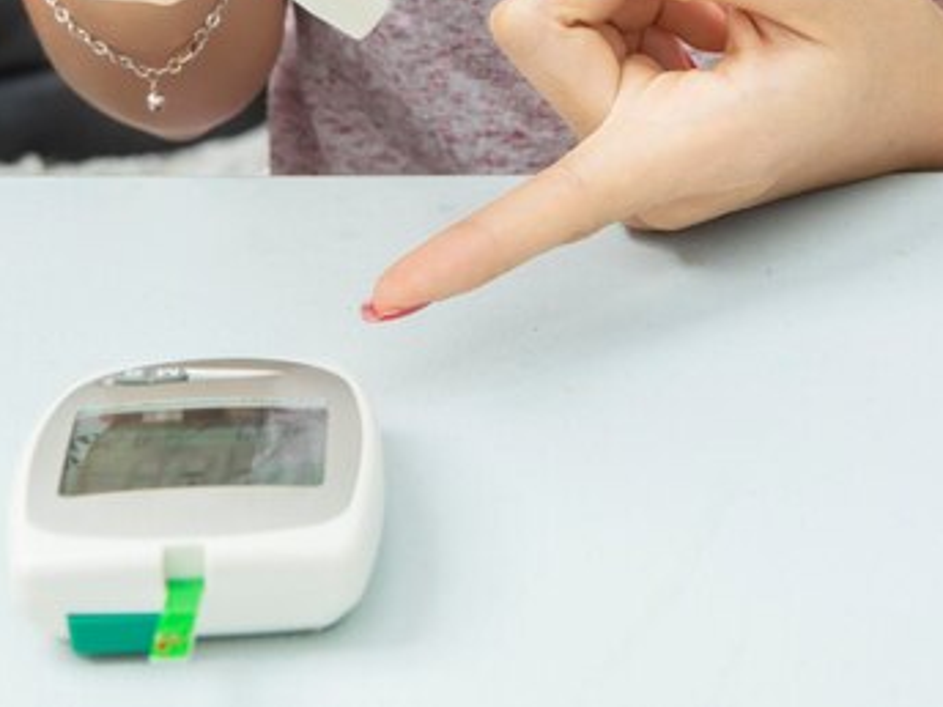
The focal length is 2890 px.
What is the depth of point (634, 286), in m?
0.613
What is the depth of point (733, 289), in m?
0.610
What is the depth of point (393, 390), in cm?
57.8
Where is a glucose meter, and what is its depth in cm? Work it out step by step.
Position in the image: (198, 505)
Endpoints: (12, 552), (379, 461)
Size in pixels = √((379 - 12)² + (552 - 461)²) = 378 px
True size ≈ 6.7 cm
Distance from the camera = focal length × true size / size in pixels = 2890 × 6.7 / 378 = 51.2 cm
